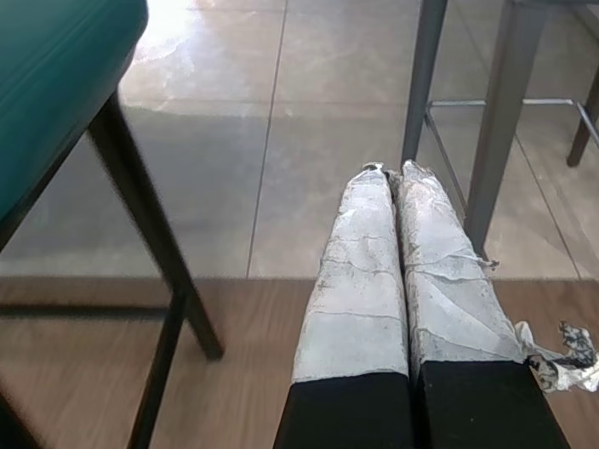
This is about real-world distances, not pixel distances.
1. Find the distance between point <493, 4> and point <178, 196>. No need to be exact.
1.5 m.
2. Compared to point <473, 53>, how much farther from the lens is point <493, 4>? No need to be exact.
0.3 m.
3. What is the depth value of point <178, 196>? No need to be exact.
1.2 m.
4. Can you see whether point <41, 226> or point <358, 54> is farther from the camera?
Point <358, 54>.
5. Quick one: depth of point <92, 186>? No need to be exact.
1.3 m.
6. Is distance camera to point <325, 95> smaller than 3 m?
Yes.
